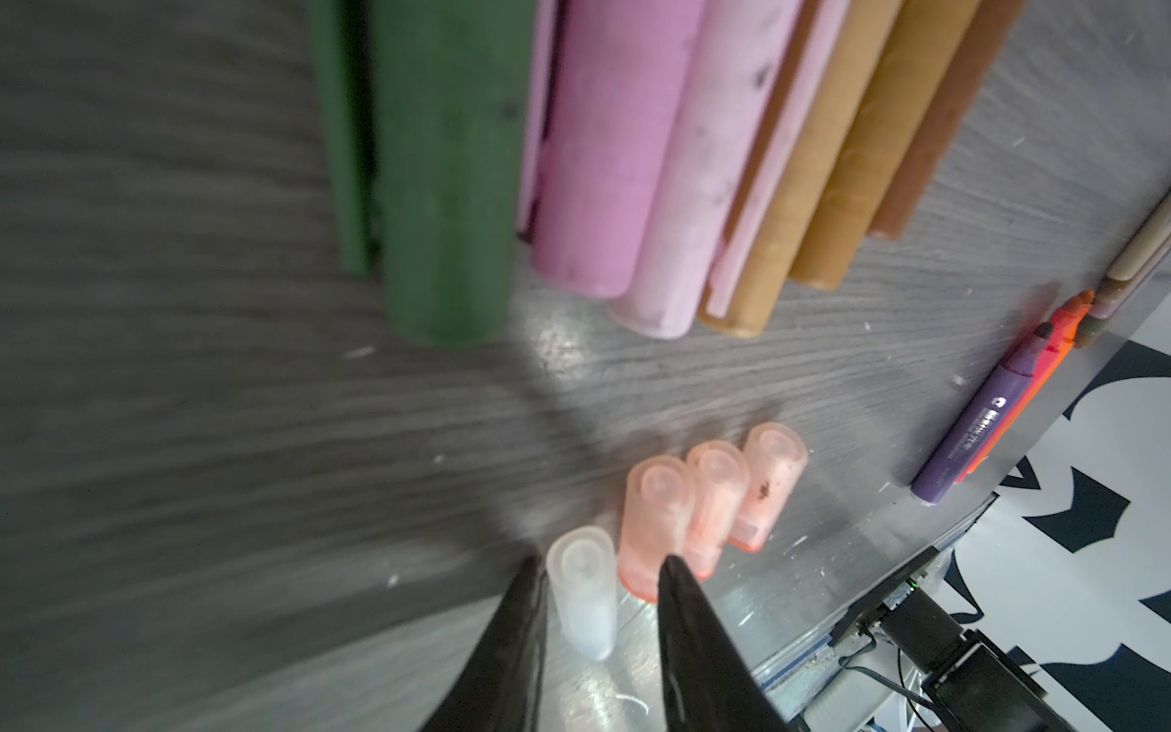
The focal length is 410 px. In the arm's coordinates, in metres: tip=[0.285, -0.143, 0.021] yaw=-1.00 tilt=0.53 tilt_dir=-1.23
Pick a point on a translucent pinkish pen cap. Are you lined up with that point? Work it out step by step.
Translucent pinkish pen cap: pixel (774, 448)
Spot straight below the gripper: (596, 583)
Gap right in the image ≈ 0.055 m
Gap up in the image ≈ 0.013 m
Image right, in the arm's axes = (cos(yaw), sin(yaw)) = (cos(-1.00), sin(-1.00)) = (0.540, -0.841)
Image up, in the arm's axes = (-sin(yaw), cos(yaw)) = (0.841, 0.540)
Move = gap right * image right + gap up * image up = 0.055 * (0.540, -0.841) + 0.013 * (0.841, 0.540) = (0.041, -0.039) m
Target = tip + move = (0.285, -0.143) + (0.041, -0.039) = (0.326, -0.182) m
Length of the move = sqrt(0.041^2 + (-0.039)^2) = 0.057 m
Lined up (within 0.02 m)? 0.057 >= 0.02, so no
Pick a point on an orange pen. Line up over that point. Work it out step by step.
Orange pen: pixel (1067, 316)
Spot straight below the gripper: (596, 583)
Gap right in the image ≈ 0.270 m
Gap up in the image ≈ -0.006 m (measured in the arm's xy plane; from this camera angle, the point appears above the landing spot)
Image right, in the arm's axes = (cos(yaw), sin(yaw)) = (cos(-1.00), sin(-1.00)) = (0.540, -0.841)
Image up, in the arm's axes = (-sin(yaw), cos(yaw)) = (0.841, 0.540)
Move = gap right * image right + gap up * image up = 0.270 * (0.540, -0.841) + (-0.006) * (0.841, 0.540) = (0.141, -0.230) m
Target = tip + move = (0.285, -0.143) + (0.141, -0.230) = (0.426, -0.373) m
Length of the move = sqrt(0.141^2 + (-0.230)^2) = 0.270 m
Already lined up (within 0.02 m)? 0.270 >= 0.02, so no
